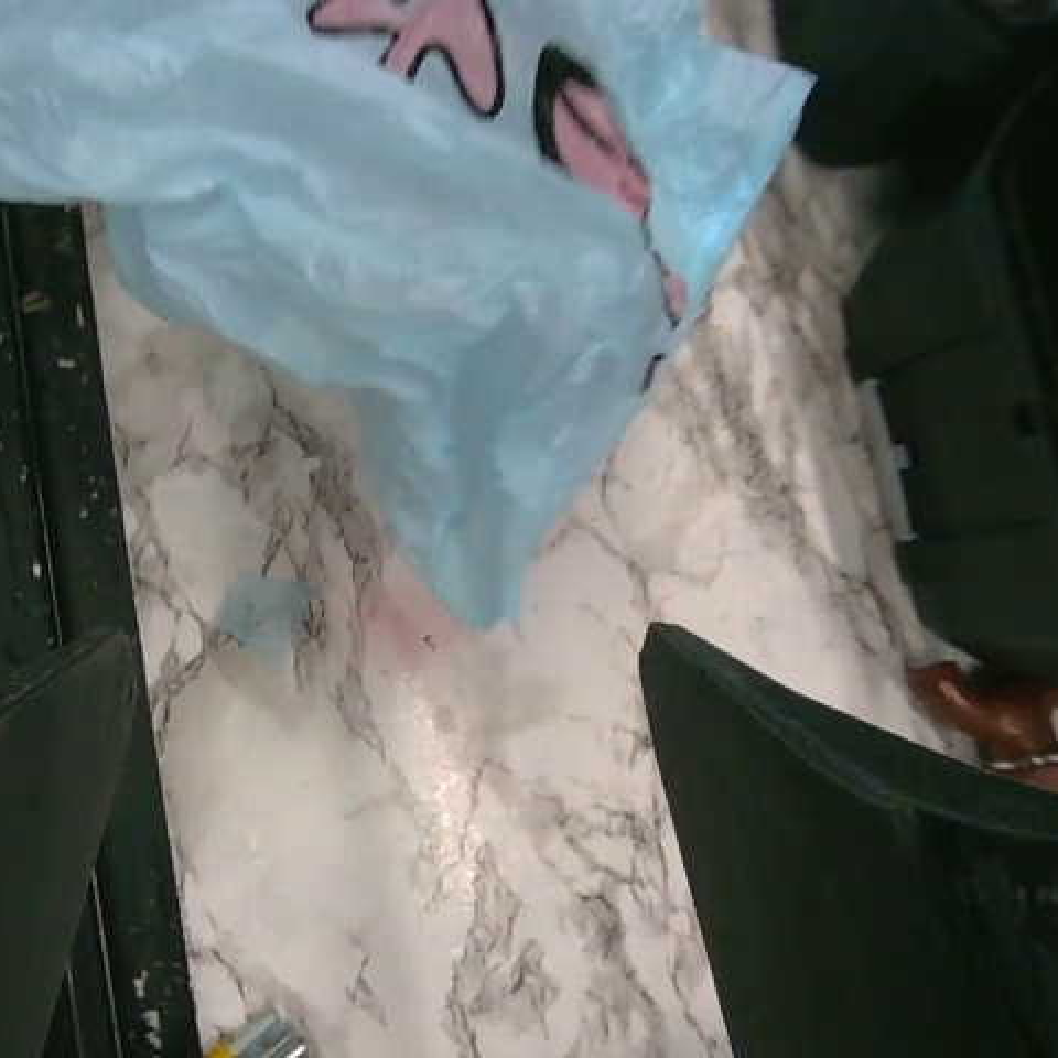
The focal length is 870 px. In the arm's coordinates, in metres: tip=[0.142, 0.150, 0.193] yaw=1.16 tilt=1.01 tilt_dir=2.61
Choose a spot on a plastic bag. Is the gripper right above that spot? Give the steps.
Plastic bag: pixel (397, 197)
Where the gripper would land: (319, 649)
Error right in the picture ~ 0.007 m
Error up in the picture ~ 0.095 m
Picture right, in the arm's axes = (cos(yaw), sin(yaw)) = (cos(1.16), sin(1.16)) = (0.399, 0.917)
Picture up, in the arm's axes = (-sin(yaw), cos(yaw)) = (-0.917, 0.399)
Move = error right * picture right + error up * picture up = 0.007 * (0.399, 0.917) + 0.095 * (-0.917, 0.399) = (-0.084, 0.044) m
Target = tip + move = (0.142, 0.150) + (-0.084, 0.044) = (0.058, 0.194) m
Length of the move = sqrt((-0.084)**2 + 0.044**2) = 0.095 m
Lined up (within 0.02 m)? 0.095 >= 0.02, so no
